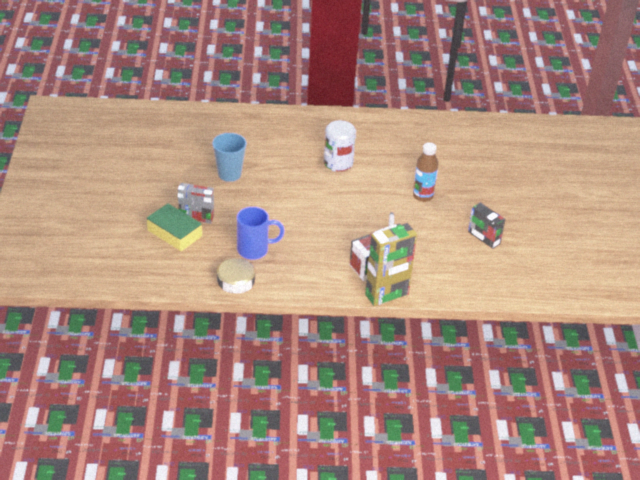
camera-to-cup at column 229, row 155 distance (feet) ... 9.3
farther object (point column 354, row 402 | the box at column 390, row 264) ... point column 354, row 402
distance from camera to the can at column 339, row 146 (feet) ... 9.5
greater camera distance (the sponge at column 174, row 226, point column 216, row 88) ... point column 216, row 88
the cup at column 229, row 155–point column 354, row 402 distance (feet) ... 3.0
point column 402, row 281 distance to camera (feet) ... 8.5
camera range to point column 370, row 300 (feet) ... 8.5
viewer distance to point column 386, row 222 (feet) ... 9.2
